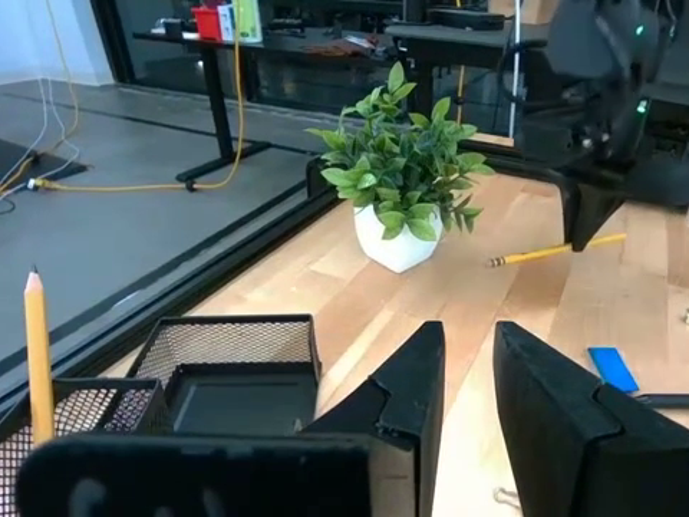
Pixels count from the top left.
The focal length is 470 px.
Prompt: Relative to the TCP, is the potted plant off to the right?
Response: no

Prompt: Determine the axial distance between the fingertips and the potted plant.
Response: 317 mm

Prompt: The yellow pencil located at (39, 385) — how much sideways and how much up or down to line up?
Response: 166 mm left; 57 mm down

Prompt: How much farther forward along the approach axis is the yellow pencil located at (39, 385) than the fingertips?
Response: 65 mm

